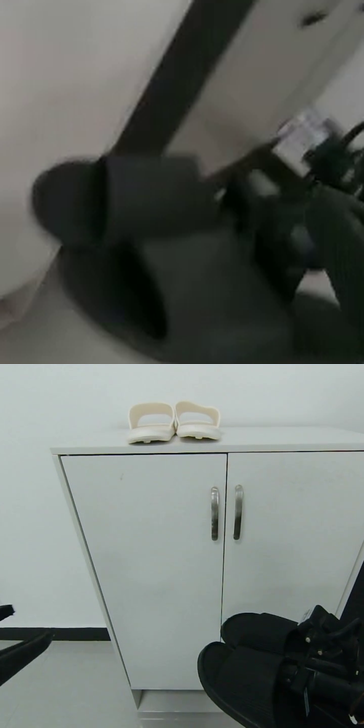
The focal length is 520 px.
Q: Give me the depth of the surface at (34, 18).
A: 0.22 m
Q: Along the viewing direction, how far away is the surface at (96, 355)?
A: 0.66 m
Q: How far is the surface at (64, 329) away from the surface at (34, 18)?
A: 0.49 m
